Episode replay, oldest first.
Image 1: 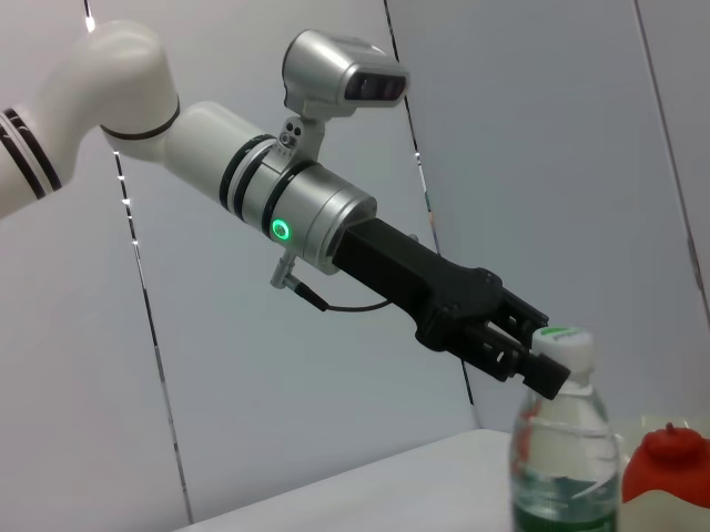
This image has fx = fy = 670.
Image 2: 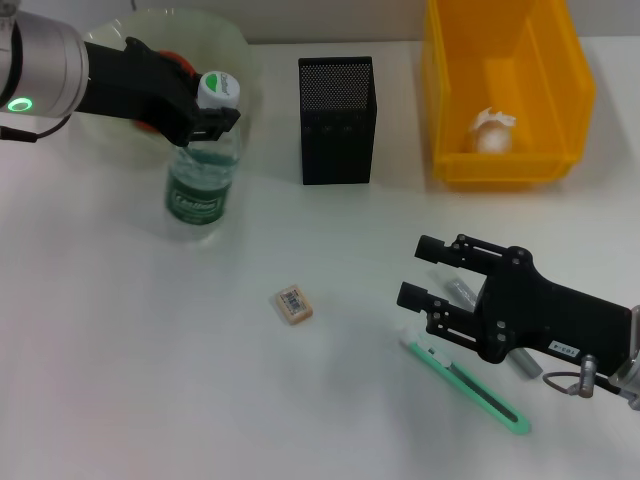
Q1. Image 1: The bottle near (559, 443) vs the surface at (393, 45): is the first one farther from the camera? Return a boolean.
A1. false

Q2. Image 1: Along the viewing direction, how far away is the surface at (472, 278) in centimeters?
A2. around 43.0 cm

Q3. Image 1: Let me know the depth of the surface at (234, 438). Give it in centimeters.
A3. around 85.6 cm

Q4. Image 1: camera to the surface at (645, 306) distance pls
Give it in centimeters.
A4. around 67.0 cm

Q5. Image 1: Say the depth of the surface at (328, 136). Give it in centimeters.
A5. around 93.8 cm

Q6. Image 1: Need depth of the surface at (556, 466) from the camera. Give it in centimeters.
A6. around 40.1 cm

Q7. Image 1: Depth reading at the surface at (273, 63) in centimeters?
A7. around 92.0 cm

